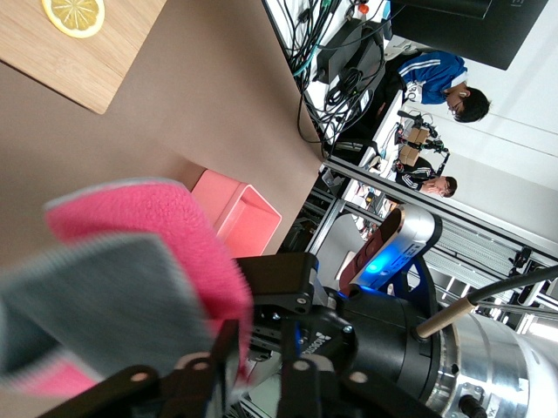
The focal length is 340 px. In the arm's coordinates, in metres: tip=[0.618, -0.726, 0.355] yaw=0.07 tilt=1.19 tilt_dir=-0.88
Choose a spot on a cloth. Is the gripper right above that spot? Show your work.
Cloth: at (103, 305)
Where the gripper would land: (212, 306)
Offset right in the image ≈ -0.031 m
Offset up in the image ≈ 0.011 m
Image right, in the arm's axes = (cos(yaw), sin(yaw)) = (cos(0.07), sin(0.07)) = (0.998, 0.070)
Image up, in the arm's axes = (-sin(yaw), cos(yaw)) = (-0.070, 0.998)
Move = offset right × image right + offset up × image up = -0.031 × (0.998, 0.070) + 0.011 × (-0.070, 0.998) = (-0.032, 0.009) m
New position = tip + move = (0.618, -0.726) + (-0.032, 0.009) = (0.586, -0.717) m
Distance to move = √((-0.032)² + 0.009²) = 0.033 m
Lined up (within 0.02 m)? 0.033 ≥ 0.02, so no
